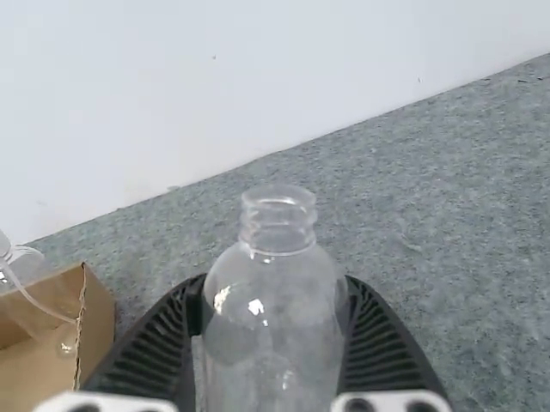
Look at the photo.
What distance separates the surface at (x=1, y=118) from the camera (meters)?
Approximately 0.380 m.

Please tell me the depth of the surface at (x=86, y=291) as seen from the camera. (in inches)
Roughly 11.7 in from the viewpoint.

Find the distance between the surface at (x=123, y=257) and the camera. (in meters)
Looks like 0.393 m.

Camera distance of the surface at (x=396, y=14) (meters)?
That's 0.421 m.

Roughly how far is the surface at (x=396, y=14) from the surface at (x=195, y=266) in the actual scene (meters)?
About 0.339 m apart.

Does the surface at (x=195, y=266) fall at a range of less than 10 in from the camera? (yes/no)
No

